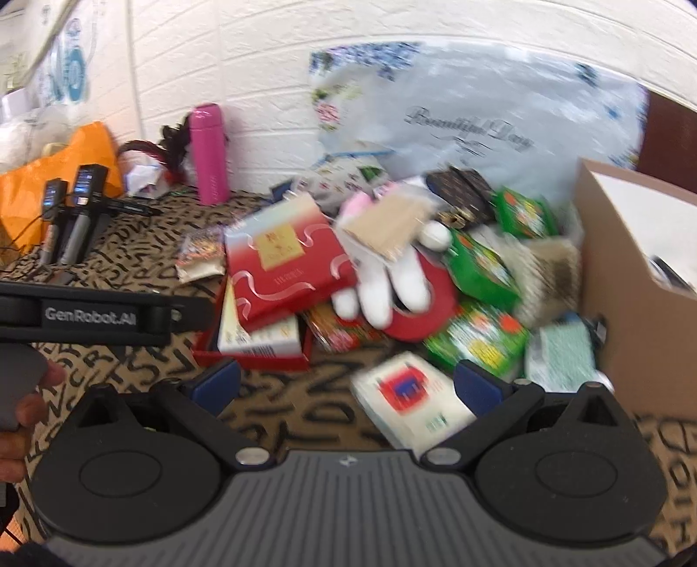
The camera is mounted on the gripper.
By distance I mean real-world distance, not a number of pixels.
Checking: how far is point 219,383 from point 308,120?
=> About 48.7 cm.
From where the camera stands, is point 186,53 or point 219,383 closer?
=> Point 219,383.
Tell me how much more distant point 100,208 is than point 419,377.
=> About 22.2 cm.
Along the viewing direction, how far away is point 308,120?
=> About 48.4 cm.
Which is nearer to us in this shot, point 415,443 or point 545,55?
=> Point 415,443.
